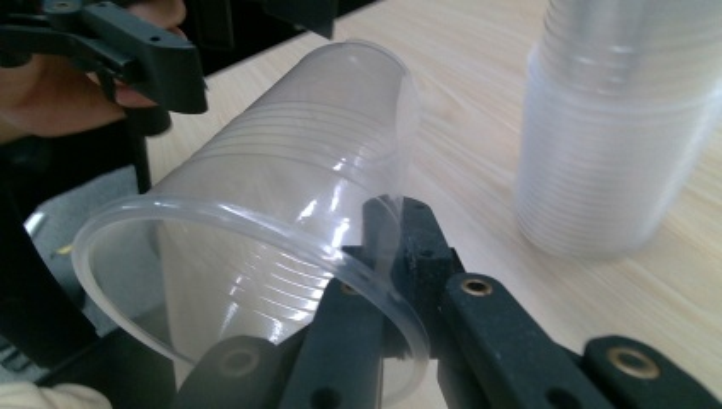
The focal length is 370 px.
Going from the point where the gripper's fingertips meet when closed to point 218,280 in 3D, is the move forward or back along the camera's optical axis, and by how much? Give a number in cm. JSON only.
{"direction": "forward", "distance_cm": 3.9}

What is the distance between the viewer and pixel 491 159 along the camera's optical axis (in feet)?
0.837

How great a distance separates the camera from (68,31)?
115 mm

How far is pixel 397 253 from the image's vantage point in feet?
0.279

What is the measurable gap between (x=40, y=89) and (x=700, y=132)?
0.963 feet

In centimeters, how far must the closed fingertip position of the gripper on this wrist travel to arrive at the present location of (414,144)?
18.4

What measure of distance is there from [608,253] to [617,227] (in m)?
0.018

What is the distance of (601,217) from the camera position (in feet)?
0.551

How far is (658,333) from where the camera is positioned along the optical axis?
0.524 ft

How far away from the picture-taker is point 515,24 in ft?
1.247

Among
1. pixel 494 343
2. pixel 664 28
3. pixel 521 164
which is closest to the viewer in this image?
pixel 494 343

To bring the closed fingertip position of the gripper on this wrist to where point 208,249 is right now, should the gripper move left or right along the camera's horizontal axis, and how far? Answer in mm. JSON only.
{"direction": "left", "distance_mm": 72}

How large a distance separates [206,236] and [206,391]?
0.376 feet

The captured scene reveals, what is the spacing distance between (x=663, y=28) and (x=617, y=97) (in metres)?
0.023

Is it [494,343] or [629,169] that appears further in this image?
[629,169]

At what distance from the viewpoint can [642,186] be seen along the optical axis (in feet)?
0.509

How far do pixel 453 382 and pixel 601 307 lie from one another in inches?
5.53

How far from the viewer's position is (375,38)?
43.6 cm

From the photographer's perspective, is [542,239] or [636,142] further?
[542,239]

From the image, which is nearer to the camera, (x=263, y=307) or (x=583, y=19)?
(x=583, y=19)

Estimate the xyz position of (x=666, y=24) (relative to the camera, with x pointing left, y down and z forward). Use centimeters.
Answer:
(-9.1, -5.3, 10.9)

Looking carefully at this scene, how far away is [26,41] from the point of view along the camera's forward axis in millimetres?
115

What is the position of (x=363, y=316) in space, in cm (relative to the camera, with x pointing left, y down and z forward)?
(-0.1, 1.9, 6.4)

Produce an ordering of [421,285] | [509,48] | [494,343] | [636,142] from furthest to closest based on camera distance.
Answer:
[509,48], [636,142], [421,285], [494,343]

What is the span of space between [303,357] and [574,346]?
156mm

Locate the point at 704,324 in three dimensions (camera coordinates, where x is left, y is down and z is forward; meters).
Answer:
(-0.147, 0.052, 0.158)

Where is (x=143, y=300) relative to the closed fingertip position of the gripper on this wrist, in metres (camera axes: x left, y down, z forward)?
(0.078, 0.024, 0.004)
